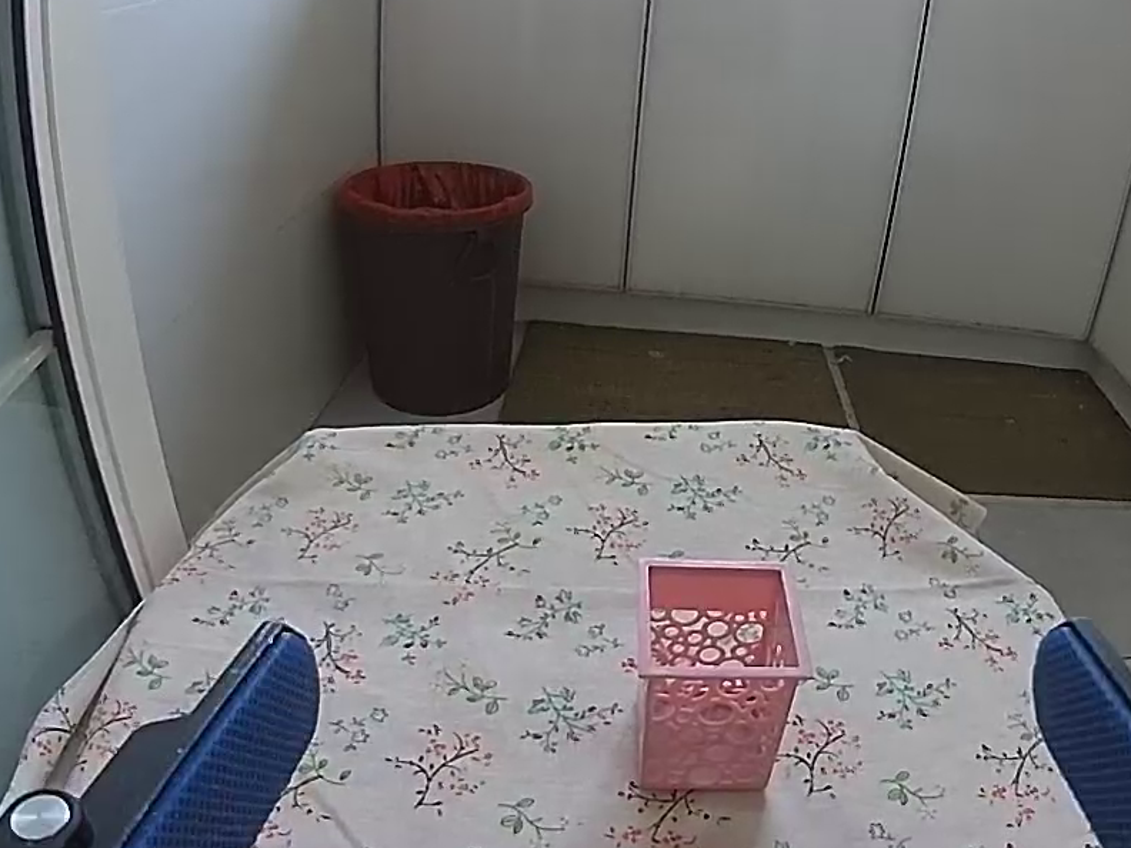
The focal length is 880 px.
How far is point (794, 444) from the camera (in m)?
0.697
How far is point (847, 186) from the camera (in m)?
1.303
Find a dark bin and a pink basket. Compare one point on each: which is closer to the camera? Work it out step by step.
Dark bin: pixel (431, 236), depth ≈ 104.0 cm
Pink basket: pixel (717, 641), depth ≈ 45.6 cm
Depths: 45.6 < 104.0
Closer to the camera: pink basket
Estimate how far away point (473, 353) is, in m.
1.171
